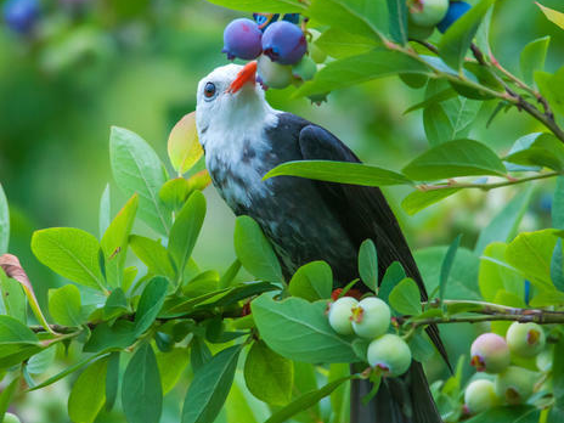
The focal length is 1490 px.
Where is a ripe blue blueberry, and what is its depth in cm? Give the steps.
Position in the image: (285, 43)
Endpoints: (266, 28), (302, 56)
Span in the image = √((302 - 266)² + (56 - 28)²) = 46 px
Physical span ≈ 1.6 cm
Distance = focal length × physical span / span in the image = 1490 × 1.6 / 46 = 51.8 cm
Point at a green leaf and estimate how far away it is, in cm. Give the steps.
Position in the image: (340, 173)
Endpoints: (271, 169), (410, 180)
Span in the image = √((410 - 271)² + (180 - 169)²) = 139 px
Physical span ≈ 5.0 cm
Distance = focal length × physical span / span in the image = 1490 × 5.0 / 139 = 53.6 cm
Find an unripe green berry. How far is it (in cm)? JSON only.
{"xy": [427, 4], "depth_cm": 52.0}
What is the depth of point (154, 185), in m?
0.644
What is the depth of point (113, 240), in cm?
59.4
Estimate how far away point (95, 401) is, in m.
0.605
